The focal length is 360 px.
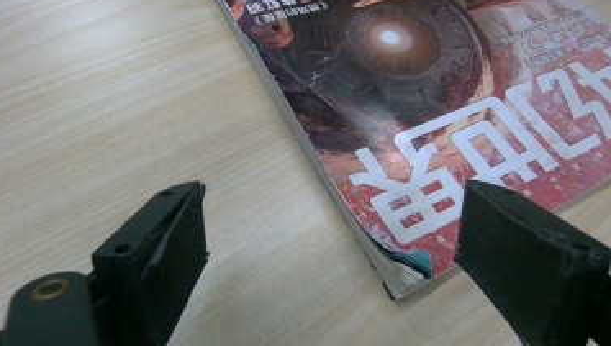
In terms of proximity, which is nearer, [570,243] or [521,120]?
[570,243]

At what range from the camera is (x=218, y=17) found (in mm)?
182

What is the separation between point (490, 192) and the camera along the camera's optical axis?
84 mm

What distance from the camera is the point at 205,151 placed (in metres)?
0.144

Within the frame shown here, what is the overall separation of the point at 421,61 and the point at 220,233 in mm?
120

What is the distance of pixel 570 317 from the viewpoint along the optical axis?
0.063m

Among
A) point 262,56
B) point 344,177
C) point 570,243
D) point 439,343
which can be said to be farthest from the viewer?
point 262,56

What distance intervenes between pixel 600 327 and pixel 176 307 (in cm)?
8.0

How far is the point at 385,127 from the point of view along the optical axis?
15.0 centimetres

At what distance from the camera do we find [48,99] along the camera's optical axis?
0.150 meters

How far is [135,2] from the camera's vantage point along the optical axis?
183mm

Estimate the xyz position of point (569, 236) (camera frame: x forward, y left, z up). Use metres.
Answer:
(0.064, -0.048, -0.012)

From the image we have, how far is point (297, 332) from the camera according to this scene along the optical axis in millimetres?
114

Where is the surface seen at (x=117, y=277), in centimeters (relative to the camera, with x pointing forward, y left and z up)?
(6.1, 3.3, -1.8)

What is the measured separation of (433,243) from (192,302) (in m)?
0.085

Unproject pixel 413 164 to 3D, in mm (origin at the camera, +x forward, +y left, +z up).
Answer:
(143, -44, 3)

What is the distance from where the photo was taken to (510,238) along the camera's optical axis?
7.5cm

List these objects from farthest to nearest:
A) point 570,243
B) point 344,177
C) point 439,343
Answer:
point 344,177, point 439,343, point 570,243

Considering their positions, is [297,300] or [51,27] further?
[51,27]

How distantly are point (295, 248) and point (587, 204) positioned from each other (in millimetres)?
121

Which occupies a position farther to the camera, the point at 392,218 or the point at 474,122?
the point at 474,122

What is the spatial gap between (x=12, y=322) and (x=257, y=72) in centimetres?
13.3

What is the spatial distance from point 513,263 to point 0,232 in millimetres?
157
